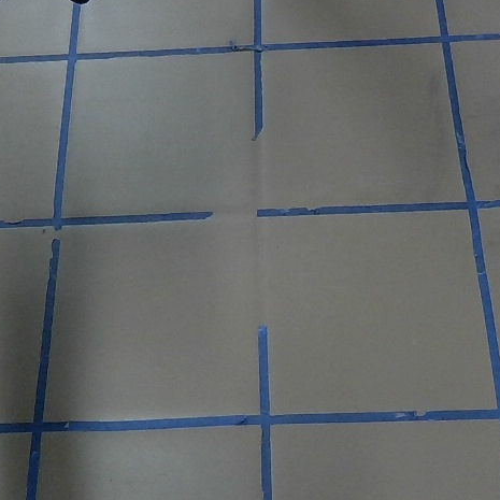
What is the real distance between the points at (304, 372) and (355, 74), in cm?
38.7
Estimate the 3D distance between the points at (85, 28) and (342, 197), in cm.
42.0
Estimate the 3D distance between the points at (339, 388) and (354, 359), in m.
0.04
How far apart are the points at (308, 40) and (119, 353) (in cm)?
46.7
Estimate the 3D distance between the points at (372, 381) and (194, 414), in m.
0.19
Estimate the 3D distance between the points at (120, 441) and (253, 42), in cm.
52.8
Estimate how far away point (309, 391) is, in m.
0.80
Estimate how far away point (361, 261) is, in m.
0.85
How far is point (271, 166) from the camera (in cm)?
90.7
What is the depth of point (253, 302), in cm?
83.9
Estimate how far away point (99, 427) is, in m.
0.79
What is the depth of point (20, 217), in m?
0.90
